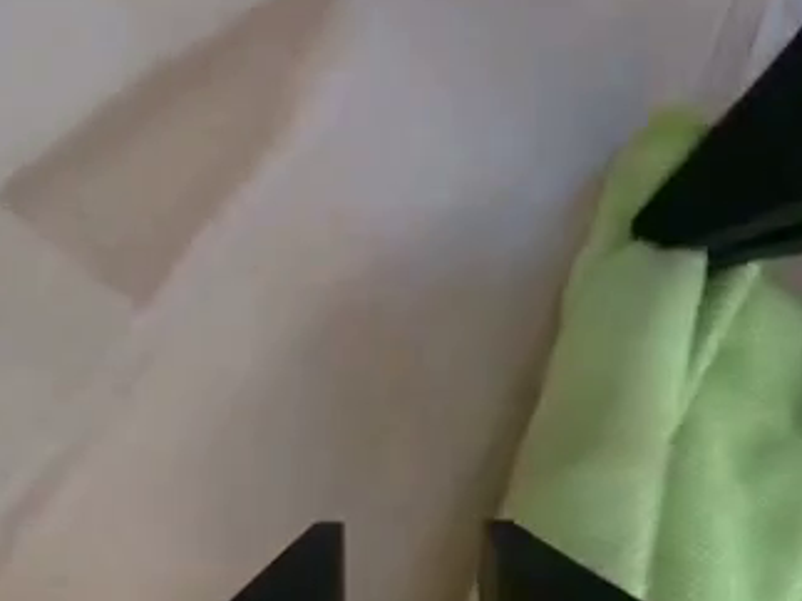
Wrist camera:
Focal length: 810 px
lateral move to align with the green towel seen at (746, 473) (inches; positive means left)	-3.3
